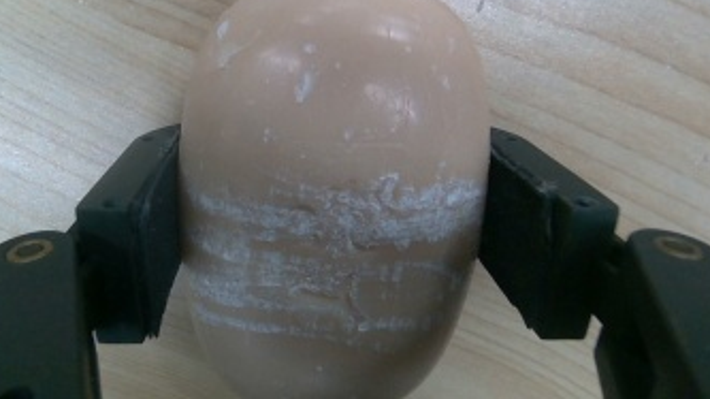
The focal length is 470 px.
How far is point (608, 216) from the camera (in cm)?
6.6
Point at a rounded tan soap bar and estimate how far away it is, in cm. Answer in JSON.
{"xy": [335, 116], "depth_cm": 6.6}
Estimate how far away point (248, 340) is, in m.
0.078
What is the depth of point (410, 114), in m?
0.067
